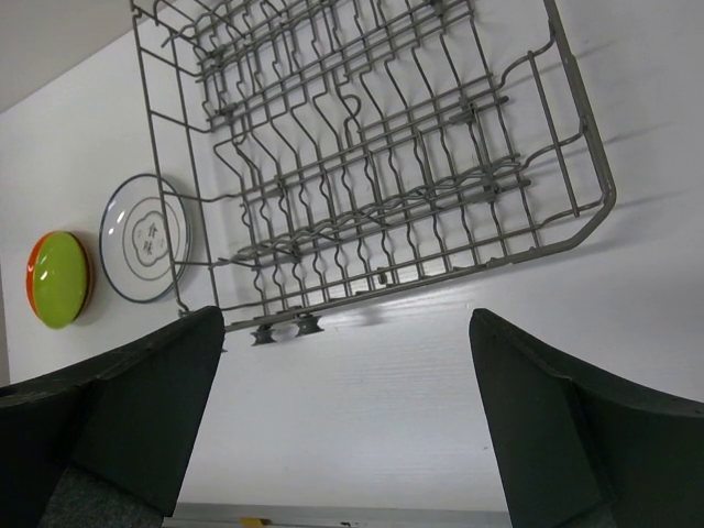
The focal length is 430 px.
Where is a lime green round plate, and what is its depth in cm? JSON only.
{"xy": [62, 268], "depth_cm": 67.9}
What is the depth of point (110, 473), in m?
0.084
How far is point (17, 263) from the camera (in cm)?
76.5
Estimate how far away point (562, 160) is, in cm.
37.9
